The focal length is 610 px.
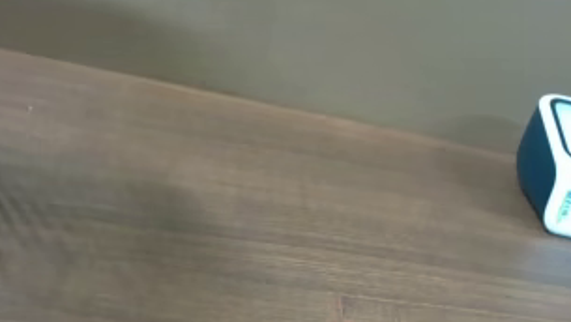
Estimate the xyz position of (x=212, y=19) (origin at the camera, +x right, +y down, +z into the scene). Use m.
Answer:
(-0.069, -0.136, 0.600)

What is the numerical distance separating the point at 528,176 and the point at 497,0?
0.572ft

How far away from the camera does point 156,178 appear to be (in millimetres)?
466

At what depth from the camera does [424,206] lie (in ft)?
1.691

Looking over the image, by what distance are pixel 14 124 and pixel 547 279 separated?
43.5 centimetres

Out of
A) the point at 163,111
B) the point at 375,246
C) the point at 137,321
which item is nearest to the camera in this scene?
the point at 137,321

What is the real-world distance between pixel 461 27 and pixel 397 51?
0.219 ft

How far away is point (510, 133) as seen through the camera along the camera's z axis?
652 millimetres

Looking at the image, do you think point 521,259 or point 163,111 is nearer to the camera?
point 521,259

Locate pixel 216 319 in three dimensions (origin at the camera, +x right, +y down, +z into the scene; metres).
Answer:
(-0.039, 0.091, 0.351)

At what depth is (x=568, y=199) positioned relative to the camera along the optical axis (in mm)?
502

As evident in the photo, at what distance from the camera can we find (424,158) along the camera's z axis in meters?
0.599

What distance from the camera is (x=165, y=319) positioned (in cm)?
34.4

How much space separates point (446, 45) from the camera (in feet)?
1.991

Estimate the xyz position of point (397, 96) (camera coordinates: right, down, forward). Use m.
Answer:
(0.119, -0.067, 0.635)

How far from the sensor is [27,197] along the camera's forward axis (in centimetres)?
41.6

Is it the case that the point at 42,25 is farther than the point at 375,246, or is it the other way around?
the point at 42,25

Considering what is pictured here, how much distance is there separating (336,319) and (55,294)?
6.41 inches

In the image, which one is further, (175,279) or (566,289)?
(566,289)

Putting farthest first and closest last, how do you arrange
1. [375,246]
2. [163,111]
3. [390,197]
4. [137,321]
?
1. [163,111]
2. [390,197]
3. [375,246]
4. [137,321]

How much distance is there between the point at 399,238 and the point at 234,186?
135 millimetres

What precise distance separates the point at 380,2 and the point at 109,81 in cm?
27.1

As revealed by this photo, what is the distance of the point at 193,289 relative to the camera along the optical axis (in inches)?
14.57
